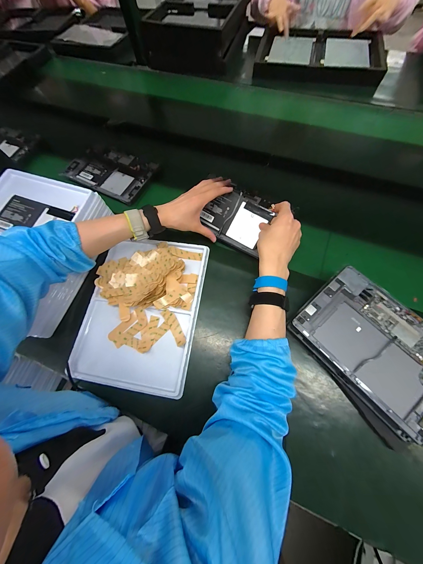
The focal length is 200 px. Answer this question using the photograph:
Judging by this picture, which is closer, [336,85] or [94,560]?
[94,560]

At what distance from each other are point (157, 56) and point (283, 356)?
44.39 inches

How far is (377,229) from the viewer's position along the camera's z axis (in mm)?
622

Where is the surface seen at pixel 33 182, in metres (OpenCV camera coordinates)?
(-0.421, -0.234, 0.480)

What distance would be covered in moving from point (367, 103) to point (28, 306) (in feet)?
3.627

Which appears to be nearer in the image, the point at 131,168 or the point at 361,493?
the point at 361,493

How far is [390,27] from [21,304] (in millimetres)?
1430

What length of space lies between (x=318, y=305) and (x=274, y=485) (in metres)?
0.276

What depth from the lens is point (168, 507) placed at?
18.3cm

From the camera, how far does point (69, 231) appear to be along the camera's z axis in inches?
13.79

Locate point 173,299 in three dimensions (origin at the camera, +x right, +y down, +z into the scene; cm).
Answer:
(-8.1, 3.8, 43.9)

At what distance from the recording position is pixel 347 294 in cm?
38.8

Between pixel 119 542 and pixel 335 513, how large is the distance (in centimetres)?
36.1

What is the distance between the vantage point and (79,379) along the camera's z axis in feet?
1.373

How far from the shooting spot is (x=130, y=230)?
38.7 cm

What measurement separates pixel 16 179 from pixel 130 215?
33.7 cm

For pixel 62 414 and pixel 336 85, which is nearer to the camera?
pixel 62 414

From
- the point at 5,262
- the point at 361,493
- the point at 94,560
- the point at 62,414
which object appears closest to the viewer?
the point at 94,560

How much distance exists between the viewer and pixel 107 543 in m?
0.147

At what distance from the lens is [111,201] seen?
57.6cm

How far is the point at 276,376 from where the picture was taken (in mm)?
306

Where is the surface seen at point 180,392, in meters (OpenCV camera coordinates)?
(-0.060, 0.212, 0.391)

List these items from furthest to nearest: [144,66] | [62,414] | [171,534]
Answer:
[144,66] → [62,414] → [171,534]
